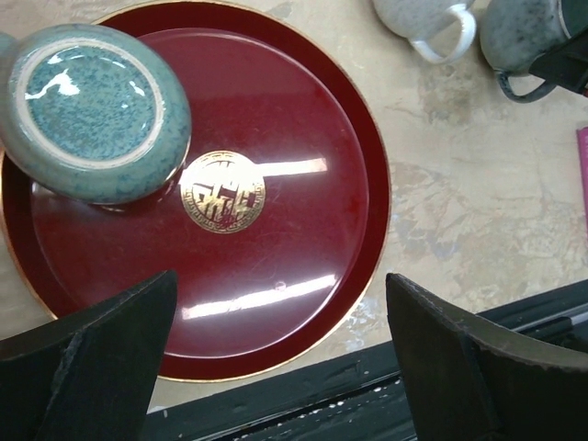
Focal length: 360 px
**Guess how far the white mug near (x=417, y=20) is from the lens.
A. 22 centimeters
B. 15 centimeters
C. 48 centimeters
D. 33 centimeters**
D

**From the jaws, how far left or right is the white mug near (x=417, y=20)?
A. right by 12 centimeters
B. left by 12 centimeters**
A

